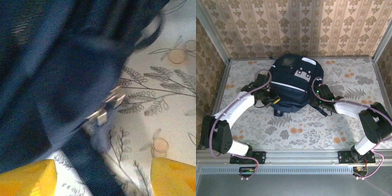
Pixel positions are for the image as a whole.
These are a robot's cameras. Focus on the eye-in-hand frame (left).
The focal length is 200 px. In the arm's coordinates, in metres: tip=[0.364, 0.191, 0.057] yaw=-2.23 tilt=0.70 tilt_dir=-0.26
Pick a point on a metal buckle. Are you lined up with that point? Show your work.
Metal buckle: at (107, 105)
Going straight down, the gripper lands at: (122, 157)
Offset right in the image ≈ -0.008 m
Offset up in the image ≈ 0.035 m
Image right, in the arm's axes = (cos(yaw), sin(yaw)) = (cos(-2.23), sin(-2.23)) = (-0.612, -0.790)
Image up, in the arm's axes = (-sin(yaw), cos(yaw)) = (0.790, -0.612)
Move = offset right × image right + offset up × image up = -0.008 × (-0.612, -0.790) + 0.035 × (0.790, -0.612) = (0.033, -0.015) m
Goal = tip + move = (0.364, 0.191) + (0.033, -0.015) = (0.397, 0.176) m
Distance to move = √(0.033² + (-0.015)²) = 0.036 m
Lined up (within 0.02 m)? 0.036 ≥ 0.02, so no
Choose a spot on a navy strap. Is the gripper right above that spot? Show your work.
Navy strap: at (92, 171)
Going straight down, the gripper lands at: (122, 157)
Offset right in the image ≈ -0.021 m
Offset up in the image ≈ -0.010 m
Image right, in the arm's axes = (cos(yaw), sin(yaw)) = (cos(-2.23), sin(-2.23)) = (-0.612, -0.790)
Image up, in the arm's axes = (-sin(yaw), cos(yaw)) = (0.790, -0.612)
Move = offset right × image right + offset up × image up = -0.021 × (-0.612, -0.790) + (-0.010) × (0.790, -0.612) = (0.005, 0.023) m
Goal = tip + move = (0.364, 0.191) + (0.005, 0.023) = (0.369, 0.214) m
Distance to move = √(0.005² + 0.023²) = 0.024 m
Lined up (within 0.02 m)? 0.024 ≥ 0.02, so no
